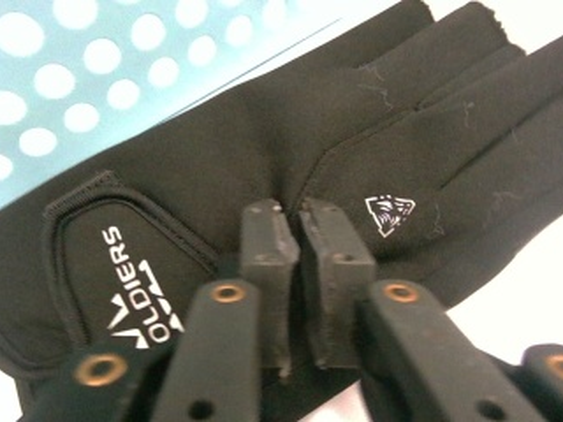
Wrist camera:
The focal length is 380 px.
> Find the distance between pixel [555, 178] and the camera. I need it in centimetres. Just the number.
10.5
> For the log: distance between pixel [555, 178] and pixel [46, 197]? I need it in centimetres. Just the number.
13.2
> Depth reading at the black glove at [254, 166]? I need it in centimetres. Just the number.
10.3
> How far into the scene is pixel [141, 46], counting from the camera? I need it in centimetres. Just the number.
11.2
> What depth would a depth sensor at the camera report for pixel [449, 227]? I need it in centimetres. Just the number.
10.0
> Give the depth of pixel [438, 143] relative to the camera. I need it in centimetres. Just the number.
10.8
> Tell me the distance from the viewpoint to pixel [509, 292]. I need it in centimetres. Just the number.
9.7
